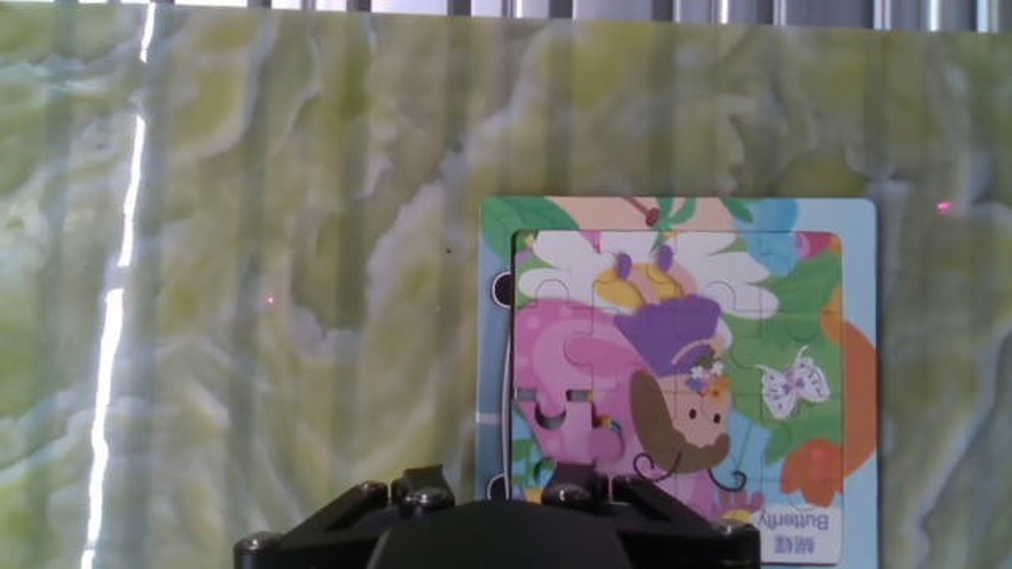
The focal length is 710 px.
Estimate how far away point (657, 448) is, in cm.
26.4
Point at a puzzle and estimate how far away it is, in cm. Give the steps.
Location: (672, 378)
Opposite edges: (500, 382), (846, 382)
Apparent span = 846 − 500 = 346 px
Physical span ≈ 12.7 cm
Distance = focal length × physical span ÷ apparent span = 710 × 12.7 ÷ 346 = 26.1 cm
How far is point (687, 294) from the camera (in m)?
0.266
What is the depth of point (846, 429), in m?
0.263
